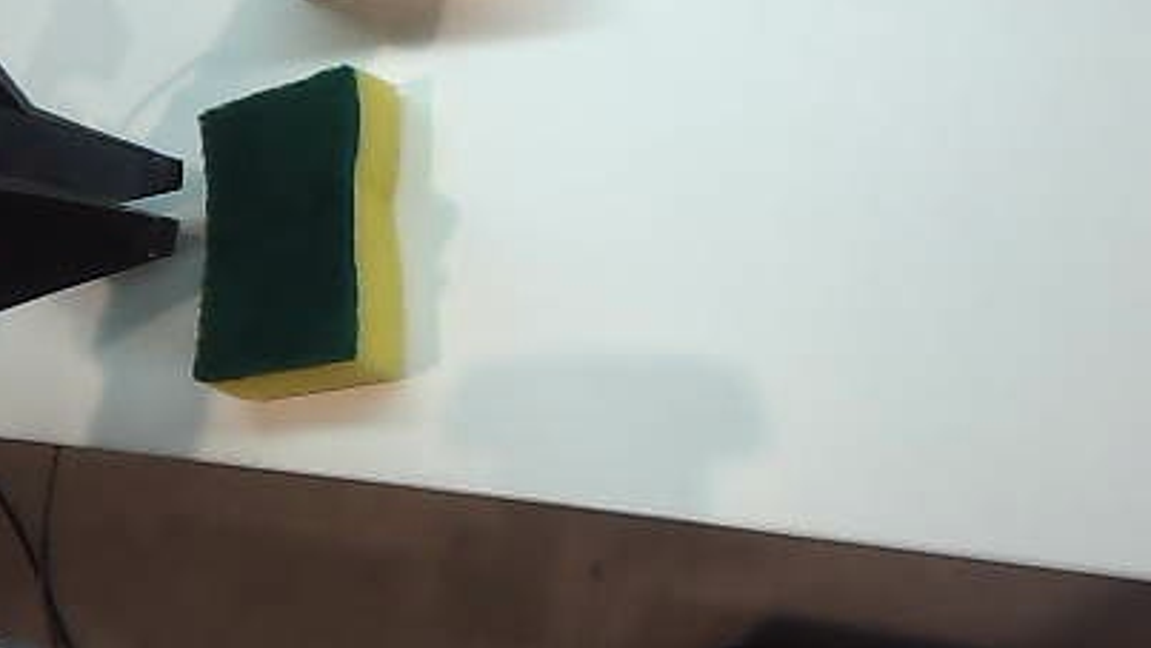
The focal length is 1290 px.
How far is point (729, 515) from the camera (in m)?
0.361
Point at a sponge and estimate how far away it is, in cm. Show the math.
Location: (304, 286)
Opposite edges: (298, 84), (298, 392)
Apparent size = 392 - 84 = 308 px
Physical size: about 10.6 cm
Distance from the camera = focal length * physical size / apparent size = 1290 * 10.6 / 308 = 44.4 cm
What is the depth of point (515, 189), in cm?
42.3
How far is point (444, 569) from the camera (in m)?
1.303
